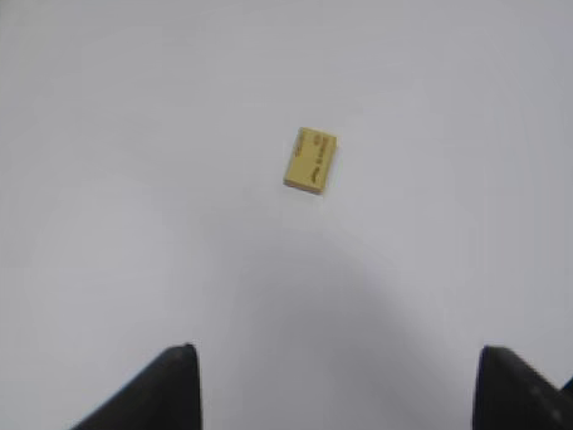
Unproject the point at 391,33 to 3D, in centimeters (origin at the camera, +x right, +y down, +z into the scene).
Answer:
(6.2, -10.7, 36.5)

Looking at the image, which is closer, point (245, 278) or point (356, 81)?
point (245, 278)

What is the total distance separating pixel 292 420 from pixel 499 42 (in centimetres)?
24.7

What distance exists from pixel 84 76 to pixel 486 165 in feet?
0.749

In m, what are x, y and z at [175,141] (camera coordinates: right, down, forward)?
(-0.060, -0.040, 0.340)

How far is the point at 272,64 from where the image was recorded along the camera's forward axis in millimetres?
356

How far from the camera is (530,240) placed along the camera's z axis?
13.03 inches

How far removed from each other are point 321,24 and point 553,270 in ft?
0.630

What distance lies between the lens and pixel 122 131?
0.341 meters

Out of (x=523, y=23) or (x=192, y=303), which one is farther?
(x=523, y=23)

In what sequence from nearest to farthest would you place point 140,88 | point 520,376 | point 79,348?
1. point 520,376
2. point 79,348
3. point 140,88

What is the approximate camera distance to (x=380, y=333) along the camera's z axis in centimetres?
31.4

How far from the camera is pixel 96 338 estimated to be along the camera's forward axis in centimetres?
30.9

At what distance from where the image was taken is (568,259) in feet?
1.078

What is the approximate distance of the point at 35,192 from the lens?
0.329m

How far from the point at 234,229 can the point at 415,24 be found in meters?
0.165

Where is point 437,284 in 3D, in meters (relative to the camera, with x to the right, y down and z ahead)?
(0.080, 0.037, 0.322)

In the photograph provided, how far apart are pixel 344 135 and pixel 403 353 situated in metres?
0.123

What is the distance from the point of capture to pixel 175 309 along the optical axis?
0.314 metres

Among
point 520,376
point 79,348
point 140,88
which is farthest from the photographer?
point 140,88

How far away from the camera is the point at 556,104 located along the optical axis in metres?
0.355

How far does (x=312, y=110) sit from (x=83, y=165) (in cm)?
12.6
